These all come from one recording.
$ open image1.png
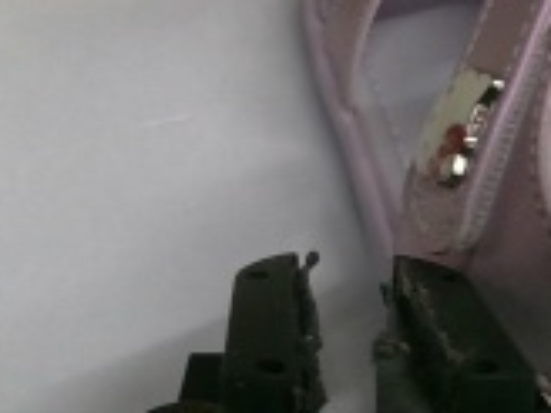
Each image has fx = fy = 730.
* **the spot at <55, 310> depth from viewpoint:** 13.3cm
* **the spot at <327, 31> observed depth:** 16.9cm
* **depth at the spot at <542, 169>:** 8.9cm
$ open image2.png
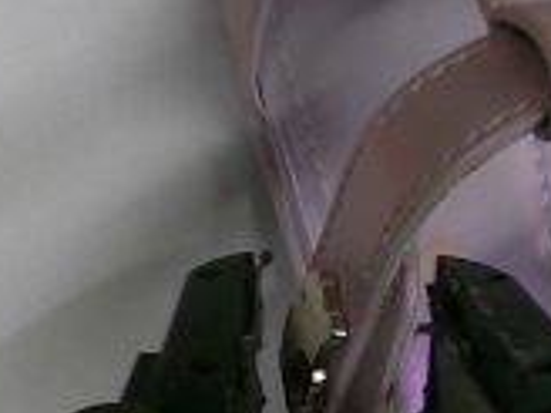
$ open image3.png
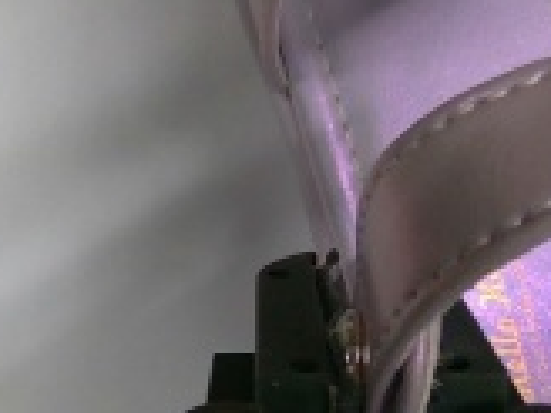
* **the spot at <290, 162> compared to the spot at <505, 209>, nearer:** the spot at <505, 209>
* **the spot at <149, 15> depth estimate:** 18.6cm
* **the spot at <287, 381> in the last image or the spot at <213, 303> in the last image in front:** the spot at <287, 381> in the last image
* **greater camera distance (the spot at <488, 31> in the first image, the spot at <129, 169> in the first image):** the spot at <129, 169> in the first image
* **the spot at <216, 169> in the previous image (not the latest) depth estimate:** 14.1cm
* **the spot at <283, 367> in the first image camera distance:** 7.7cm
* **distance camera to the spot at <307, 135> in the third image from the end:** 16.4cm
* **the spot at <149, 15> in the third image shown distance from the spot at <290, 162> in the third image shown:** 5.1cm
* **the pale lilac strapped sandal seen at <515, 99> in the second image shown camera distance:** 6.8cm
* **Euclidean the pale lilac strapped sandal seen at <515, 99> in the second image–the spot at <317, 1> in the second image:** 6.2cm
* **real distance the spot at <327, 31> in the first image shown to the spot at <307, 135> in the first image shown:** 2.5cm
